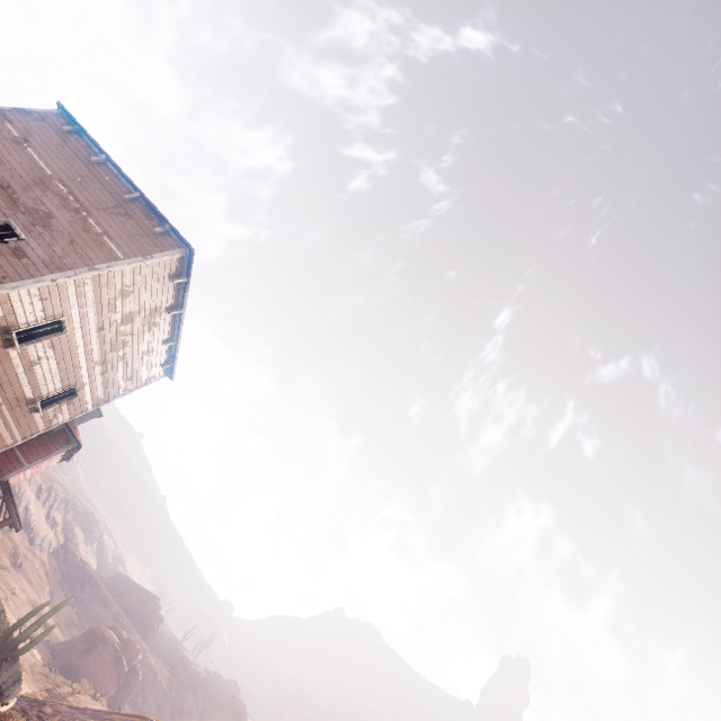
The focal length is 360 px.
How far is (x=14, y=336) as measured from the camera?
33.3 feet

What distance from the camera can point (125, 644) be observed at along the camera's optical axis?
3878 cm

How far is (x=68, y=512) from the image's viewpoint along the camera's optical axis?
211 feet

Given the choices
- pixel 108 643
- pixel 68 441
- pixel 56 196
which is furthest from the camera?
pixel 108 643

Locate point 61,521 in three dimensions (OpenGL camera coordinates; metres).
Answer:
(-51.10, -27.43, -61.59)

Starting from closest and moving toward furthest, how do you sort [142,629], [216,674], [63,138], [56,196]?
[56,196] → [63,138] → [142,629] → [216,674]

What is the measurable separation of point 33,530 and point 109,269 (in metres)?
62.6

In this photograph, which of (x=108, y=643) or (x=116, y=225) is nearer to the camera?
(x=116, y=225)

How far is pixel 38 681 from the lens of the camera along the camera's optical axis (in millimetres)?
21188

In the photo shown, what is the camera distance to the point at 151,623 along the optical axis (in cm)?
6047

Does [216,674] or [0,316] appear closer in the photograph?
[0,316]

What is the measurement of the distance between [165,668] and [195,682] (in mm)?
5943

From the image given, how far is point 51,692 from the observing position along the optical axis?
68.7 feet

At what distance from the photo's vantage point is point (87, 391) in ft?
47.8

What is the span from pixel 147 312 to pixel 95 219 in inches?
134

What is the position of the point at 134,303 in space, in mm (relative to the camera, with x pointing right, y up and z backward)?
(-7989, 2012, -12750)

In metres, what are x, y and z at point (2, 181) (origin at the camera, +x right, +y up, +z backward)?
(-10.84, 5.41, -10.92)

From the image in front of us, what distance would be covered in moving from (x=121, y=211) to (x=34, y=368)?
594 centimetres

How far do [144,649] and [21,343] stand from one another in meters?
68.8

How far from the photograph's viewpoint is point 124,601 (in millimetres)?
60875

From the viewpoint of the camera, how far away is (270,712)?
7725cm

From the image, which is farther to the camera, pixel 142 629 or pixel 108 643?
pixel 142 629

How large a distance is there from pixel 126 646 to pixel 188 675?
31218 mm
